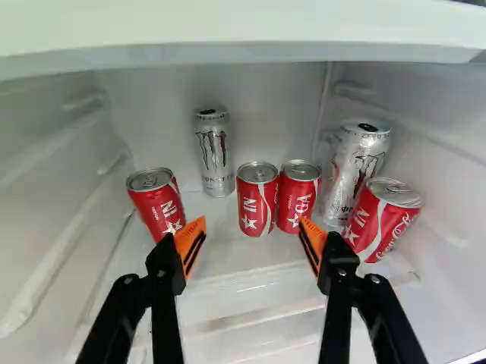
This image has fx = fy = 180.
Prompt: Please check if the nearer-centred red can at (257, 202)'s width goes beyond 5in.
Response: nope

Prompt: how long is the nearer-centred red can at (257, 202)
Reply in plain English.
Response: Approximately 4.4in.

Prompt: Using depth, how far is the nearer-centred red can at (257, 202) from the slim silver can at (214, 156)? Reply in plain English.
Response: The distance is about 4.7in.

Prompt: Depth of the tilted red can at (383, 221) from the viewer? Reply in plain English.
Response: 7.8in or so.

